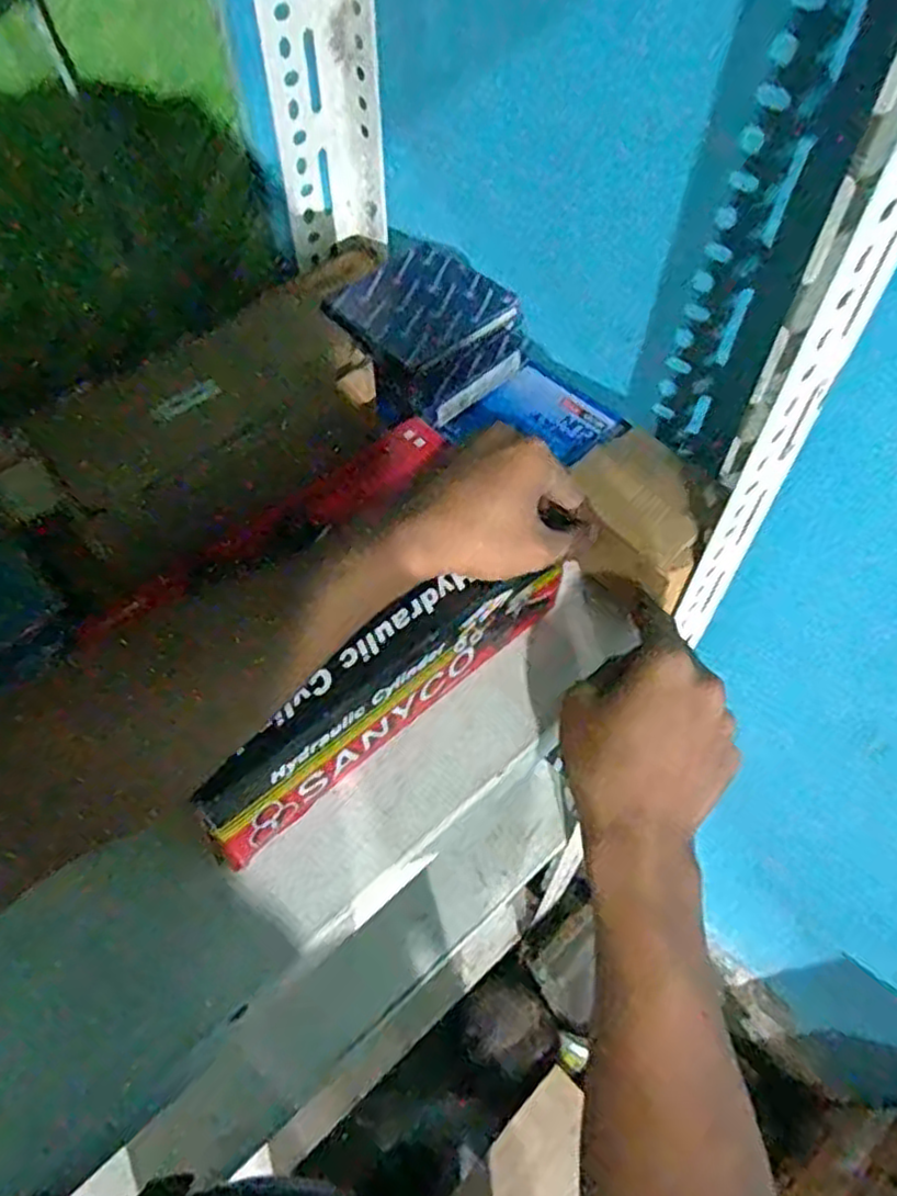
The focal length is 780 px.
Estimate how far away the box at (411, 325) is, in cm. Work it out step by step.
Edge pixels: (376, 407), (518, 301)
Real span ≈ 13.4 cm
Span in pixels = sqrt((518 - 376)^2 + (407 - 301)^2) = 177 px
Distance = focal length * real span / span in pixels = 780 * 13.4 / 177 = 59.1 cm
